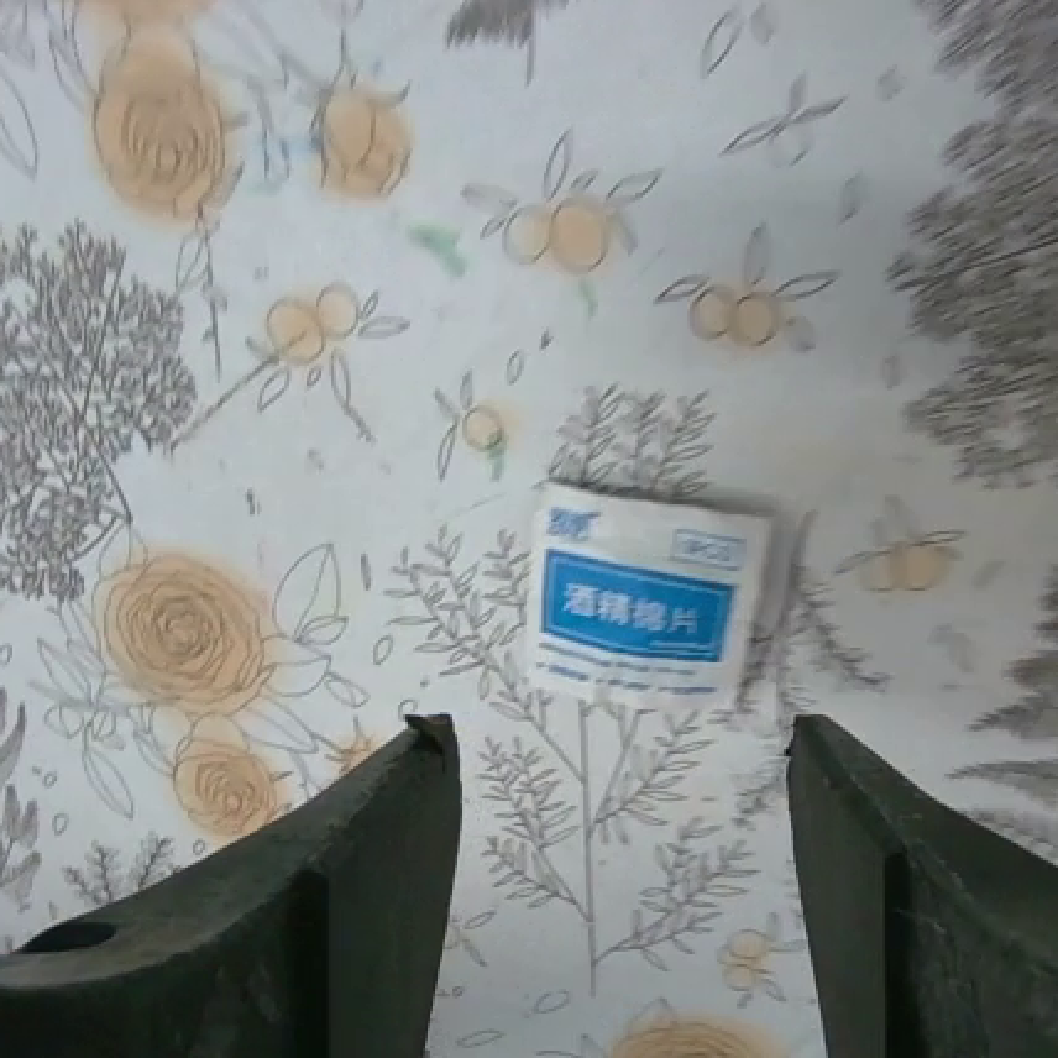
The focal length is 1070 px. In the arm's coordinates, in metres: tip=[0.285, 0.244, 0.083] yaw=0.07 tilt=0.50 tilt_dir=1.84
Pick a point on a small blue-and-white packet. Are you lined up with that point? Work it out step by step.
Small blue-and-white packet: at (651, 594)
Where the gripper would land: (666, 553)
Gap right in the image ≈ -0.003 m
Gap up in the image ≈ -0.009 m
Image right, in the arm's axes = (cos(yaw), sin(yaw)) = (cos(0.07), sin(0.07)) = (0.998, 0.070)
Image up, in the arm's axes = (-sin(yaw), cos(yaw)) = (-0.070, 0.998)
Move = gap right × image right + gap up × image up = -0.003 × (0.998, 0.070) + (-0.009) × (-0.070, 0.998) = (-0.002, -0.009) m
New position = tip + move = (0.285, 0.244) + (-0.002, -0.009) = (0.283, 0.235) m
Length of the move = √((-0.002)² + (-0.009)²) = 0.009 m
Lined up (within 0.02 m)? 0.009 < 0.02, so yes
